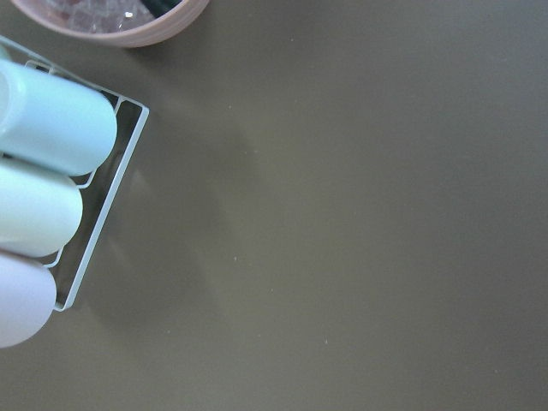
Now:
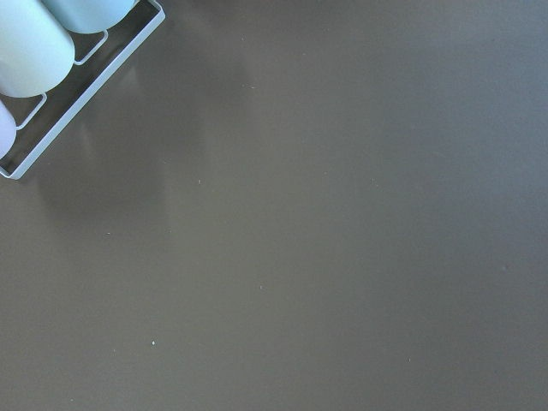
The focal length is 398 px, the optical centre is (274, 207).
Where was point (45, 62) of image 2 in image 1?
[58, 219]
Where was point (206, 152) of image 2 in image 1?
[232, 229]
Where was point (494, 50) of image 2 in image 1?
[493, 25]
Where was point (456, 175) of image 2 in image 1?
[489, 172]
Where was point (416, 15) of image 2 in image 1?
[399, 18]
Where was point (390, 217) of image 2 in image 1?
[432, 237]
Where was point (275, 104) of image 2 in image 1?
[282, 160]
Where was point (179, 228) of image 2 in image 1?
[229, 308]
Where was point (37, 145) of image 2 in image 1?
[76, 273]
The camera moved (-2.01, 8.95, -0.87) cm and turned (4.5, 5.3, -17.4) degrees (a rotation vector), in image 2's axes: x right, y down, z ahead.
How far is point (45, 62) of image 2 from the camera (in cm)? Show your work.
Same point in image 1: (58, 219)
Lens distortion: small
Without the rotation = (58, 219) rotated by (-4.5, -5.3, 17.4) degrees = (10, 177)
Disparity in y = 177 - 62 = 115 px
Pixels from centre = 177 - 207 = -30 px
Depth = (focal length * move down - pixels from centre * move ahead) / disparity = (398 * 8.95 - (-30) * (-0.87)) / 115 = (3562.1 - 26.1) / 115 = 3536 / 115 = 30.7 cm
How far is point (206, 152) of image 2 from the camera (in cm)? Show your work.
Same point in image 1: (232, 229)
Lens distortion: small
Without the rotation = (232, 229) rotated by (-4.5, -5.3, 17.4) degrees = (185, 241)
Disparity in y = 241 - 152 = 89 px
Pixels from centre = 241 - 207 = 34 px
Depth = (focal length * move down - pixels from centre * move ahead) / disparity = (398 * 8.95 - 34 * (-0.87)) / 89 = (3562.1 - (-29.58)) / 89 = 3591.68 / 89 = 40.4 cm
